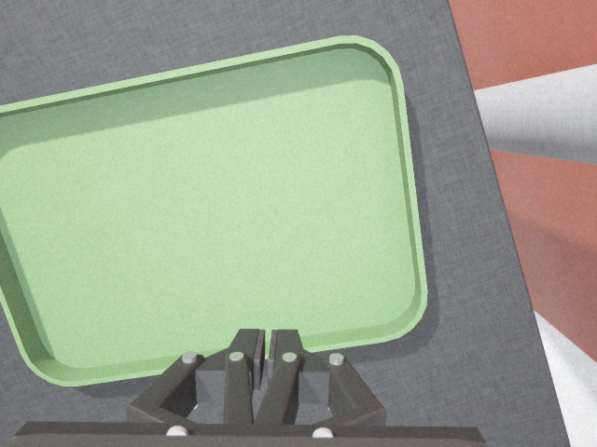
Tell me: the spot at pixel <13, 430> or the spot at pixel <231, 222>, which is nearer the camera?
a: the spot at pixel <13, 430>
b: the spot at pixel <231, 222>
b
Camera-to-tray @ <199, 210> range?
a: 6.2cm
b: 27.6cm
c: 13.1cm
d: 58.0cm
b
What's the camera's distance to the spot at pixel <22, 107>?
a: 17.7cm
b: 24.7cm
b
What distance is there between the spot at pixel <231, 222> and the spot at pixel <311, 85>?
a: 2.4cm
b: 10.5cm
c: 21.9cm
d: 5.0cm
b
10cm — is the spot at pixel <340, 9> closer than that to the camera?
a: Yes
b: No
b
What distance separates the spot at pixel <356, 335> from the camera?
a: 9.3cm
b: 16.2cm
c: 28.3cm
c
